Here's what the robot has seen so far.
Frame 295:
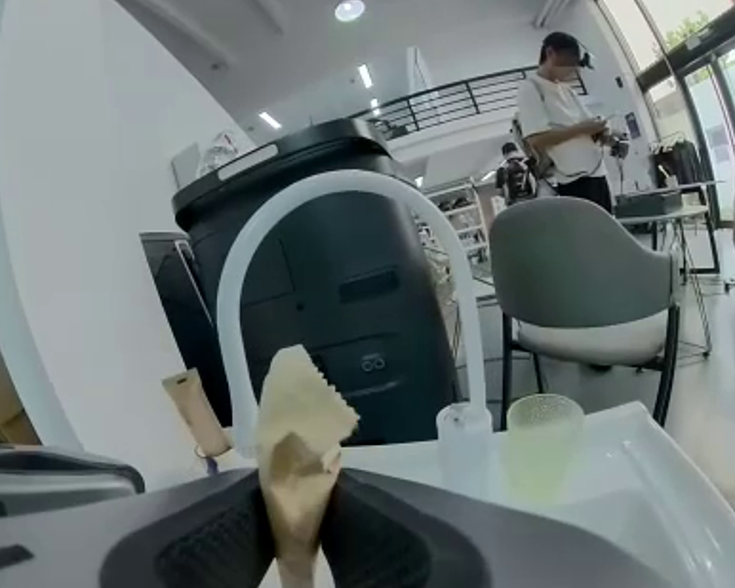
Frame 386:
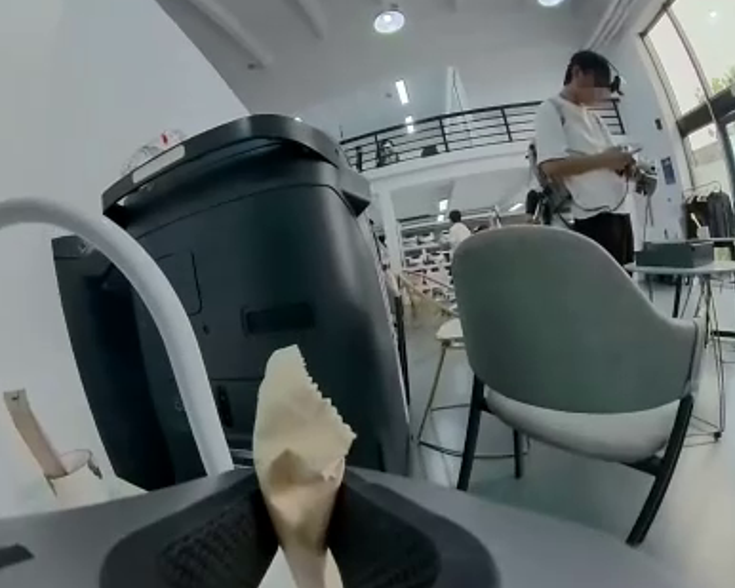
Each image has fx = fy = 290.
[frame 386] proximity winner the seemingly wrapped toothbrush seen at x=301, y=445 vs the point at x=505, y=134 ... seemingly wrapped toothbrush seen at x=301, y=445
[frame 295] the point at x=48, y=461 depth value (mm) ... 81
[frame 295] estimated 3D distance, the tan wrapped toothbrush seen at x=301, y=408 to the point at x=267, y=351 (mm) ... 567
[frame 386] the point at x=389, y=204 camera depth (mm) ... 5366
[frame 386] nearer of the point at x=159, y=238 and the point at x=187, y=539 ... point at x=187, y=539
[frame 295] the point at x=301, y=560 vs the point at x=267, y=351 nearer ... point at x=301, y=560
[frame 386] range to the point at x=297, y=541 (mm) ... 75
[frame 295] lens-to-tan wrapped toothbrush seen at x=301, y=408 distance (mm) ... 82
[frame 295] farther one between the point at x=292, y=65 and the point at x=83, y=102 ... point at x=292, y=65
